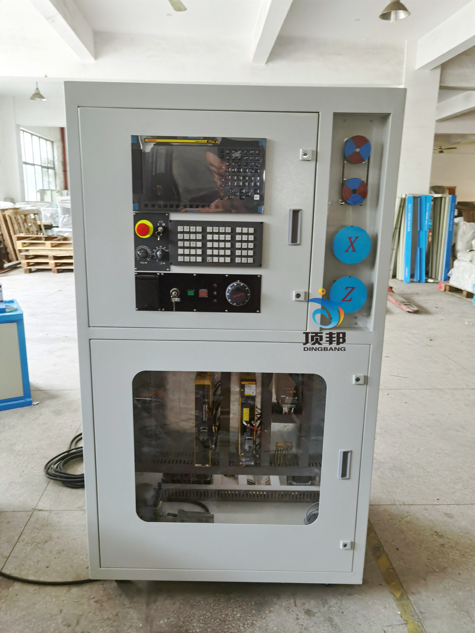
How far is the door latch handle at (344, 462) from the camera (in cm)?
170.4
